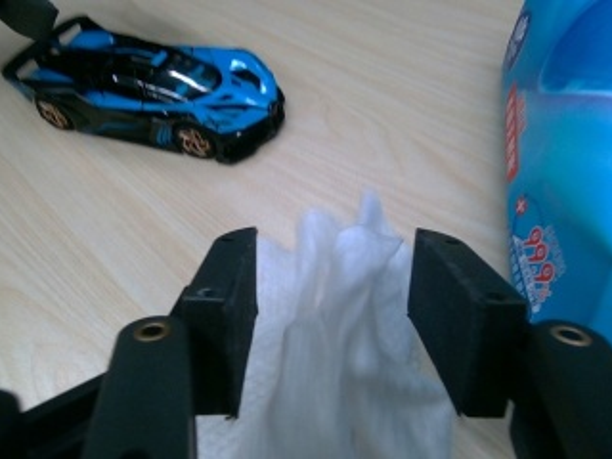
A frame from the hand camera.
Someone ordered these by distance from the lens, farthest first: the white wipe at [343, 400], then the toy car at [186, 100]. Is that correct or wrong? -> wrong
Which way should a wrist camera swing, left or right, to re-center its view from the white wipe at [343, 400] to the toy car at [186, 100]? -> left
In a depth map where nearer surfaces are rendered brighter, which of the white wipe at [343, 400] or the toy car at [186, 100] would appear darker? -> the toy car
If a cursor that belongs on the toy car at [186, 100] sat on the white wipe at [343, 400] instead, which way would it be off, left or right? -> right
